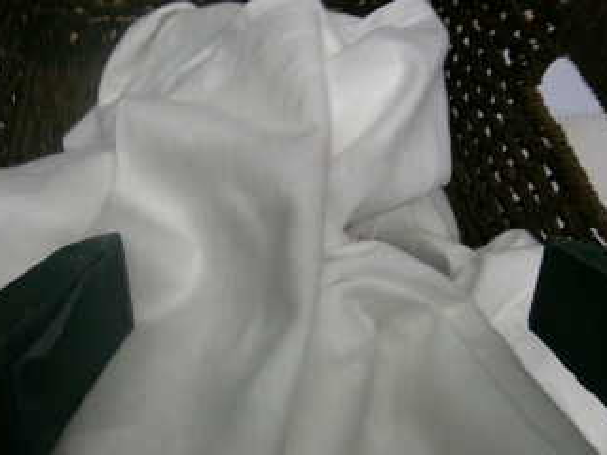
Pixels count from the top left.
**Tell me if the point at <198, 241> is nearer to the camera than 6 cm.**
no

**Next: the basket wall near <532, 133> or the point at <568, 313>, which is closer to the camera?**
point at <568, 313>

**What is the depth value of the point at <312, 182>? Use cm. Leave out the unit.**
10.1

**In terms of depth, which comes first from the camera: the point at <46, 61> or the point at <598, 283>?**
point at <598, 283>

**Let me check the distance from the point at <46, 61> to the basket wall near <532, 133>. Use cm. Leave out the unit.**
30.1

**What depth does the camera see the point at <499, 124> at? Use cm. Leave out the unit.**
21.7

**please estimate depth for the point at <150, 213>
Use cm. Leave out the unit.**
13.2

**Work out how far the point at <499, 124> is from the point at <598, 283>. Use cm. Leave out the unit.**
16.0

